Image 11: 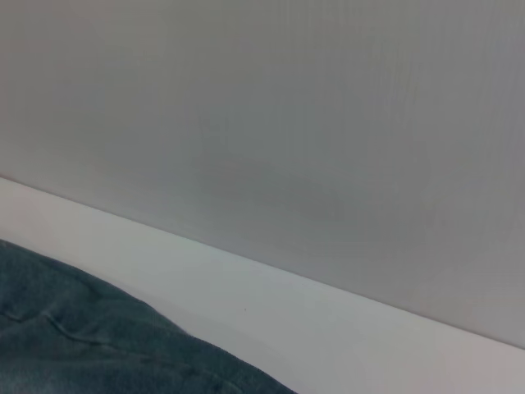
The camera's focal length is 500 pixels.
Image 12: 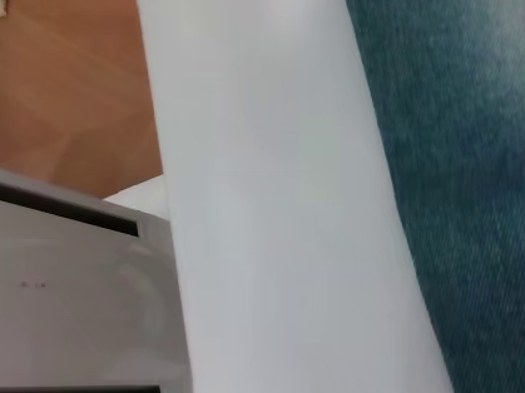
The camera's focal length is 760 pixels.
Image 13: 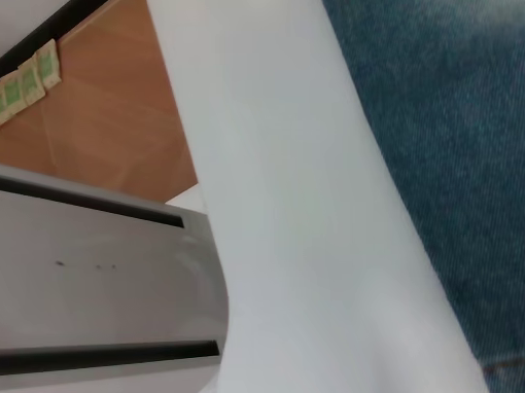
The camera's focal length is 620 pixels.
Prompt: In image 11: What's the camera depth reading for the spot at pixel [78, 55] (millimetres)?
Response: 350 millimetres

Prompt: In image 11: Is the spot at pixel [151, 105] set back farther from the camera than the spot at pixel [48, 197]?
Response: no

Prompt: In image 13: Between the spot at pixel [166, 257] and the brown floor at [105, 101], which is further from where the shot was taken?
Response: the brown floor at [105, 101]

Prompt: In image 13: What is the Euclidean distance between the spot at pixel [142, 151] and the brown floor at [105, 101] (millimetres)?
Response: 166 millimetres

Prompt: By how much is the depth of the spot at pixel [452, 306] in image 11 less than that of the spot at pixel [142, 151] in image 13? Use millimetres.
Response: 979 millimetres

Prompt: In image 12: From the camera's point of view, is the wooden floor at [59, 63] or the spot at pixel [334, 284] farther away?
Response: the wooden floor at [59, 63]

